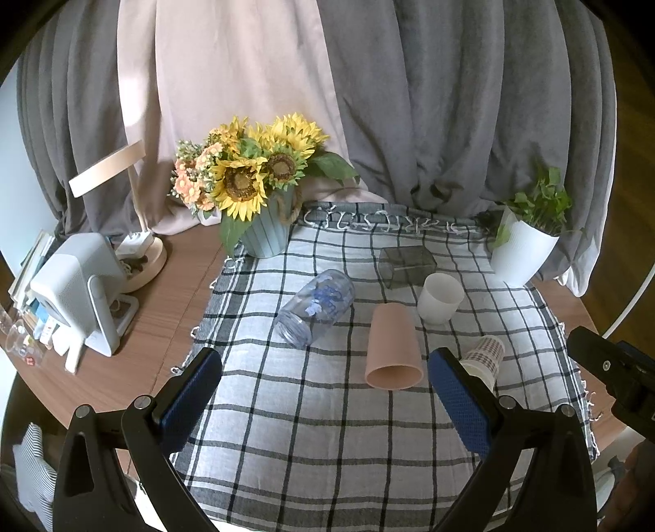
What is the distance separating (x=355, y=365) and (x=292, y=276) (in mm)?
208

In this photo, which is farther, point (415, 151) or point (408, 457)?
point (415, 151)

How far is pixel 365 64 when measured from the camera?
33.1 centimetres

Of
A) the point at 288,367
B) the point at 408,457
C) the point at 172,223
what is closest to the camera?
the point at 408,457

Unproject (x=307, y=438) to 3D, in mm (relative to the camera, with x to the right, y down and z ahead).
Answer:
(-21, 196, 262)

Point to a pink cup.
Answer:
(393, 348)

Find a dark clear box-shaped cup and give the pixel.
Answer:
[405, 266]

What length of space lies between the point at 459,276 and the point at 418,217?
0.593 feet

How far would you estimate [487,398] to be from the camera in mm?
65

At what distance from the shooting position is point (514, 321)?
1.231 ft

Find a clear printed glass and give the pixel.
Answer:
[315, 313]

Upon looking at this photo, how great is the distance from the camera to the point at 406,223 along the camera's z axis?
566 mm

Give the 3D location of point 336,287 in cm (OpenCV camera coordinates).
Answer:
(1.7, 1.4, 35.6)

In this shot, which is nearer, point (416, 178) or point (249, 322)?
point (249, 322)

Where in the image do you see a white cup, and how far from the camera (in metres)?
(440, 298), 0.356 metres

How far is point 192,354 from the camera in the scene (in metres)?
0.34

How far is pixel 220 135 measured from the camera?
319 mm

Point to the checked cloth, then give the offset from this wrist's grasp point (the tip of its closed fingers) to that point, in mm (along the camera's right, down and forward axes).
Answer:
(319, 430), offset (-5, 153, 139)

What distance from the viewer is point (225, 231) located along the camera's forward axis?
1.261 feet

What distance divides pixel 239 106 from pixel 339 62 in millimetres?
222

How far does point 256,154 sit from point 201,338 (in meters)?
0.29

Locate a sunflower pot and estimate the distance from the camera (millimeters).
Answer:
(264, 235), 460 millimeters

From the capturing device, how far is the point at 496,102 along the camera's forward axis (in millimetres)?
303
